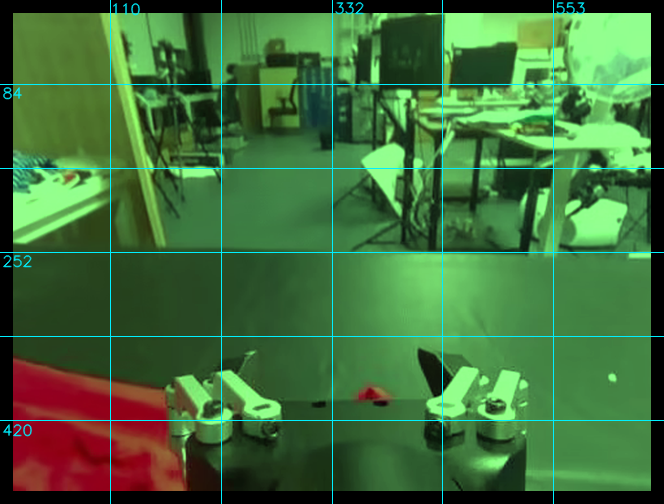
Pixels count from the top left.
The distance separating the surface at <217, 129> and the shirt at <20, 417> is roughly 6.06 metres.
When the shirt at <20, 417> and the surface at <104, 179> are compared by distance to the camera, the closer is the shirt at <20, 417>.
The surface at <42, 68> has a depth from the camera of 1.30 metres.
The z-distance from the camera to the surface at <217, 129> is 5.90 metres.
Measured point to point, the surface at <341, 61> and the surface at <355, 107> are 1.33 metres apart.
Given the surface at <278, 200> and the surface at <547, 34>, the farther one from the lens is the surface at <547, 34>.
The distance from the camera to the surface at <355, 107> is 6.06 metres.
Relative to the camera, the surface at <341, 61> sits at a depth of 6.90 metres.
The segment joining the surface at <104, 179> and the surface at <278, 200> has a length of 2.59 metres.
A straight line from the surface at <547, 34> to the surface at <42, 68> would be 6.67 metres long.
